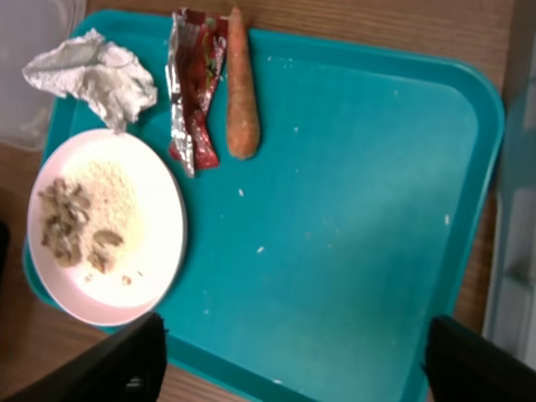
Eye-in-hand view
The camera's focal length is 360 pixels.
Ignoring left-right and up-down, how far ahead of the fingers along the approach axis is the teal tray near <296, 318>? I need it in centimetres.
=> 16.5 centimetres
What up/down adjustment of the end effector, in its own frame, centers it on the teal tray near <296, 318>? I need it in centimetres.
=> down: 14.7 centimetres
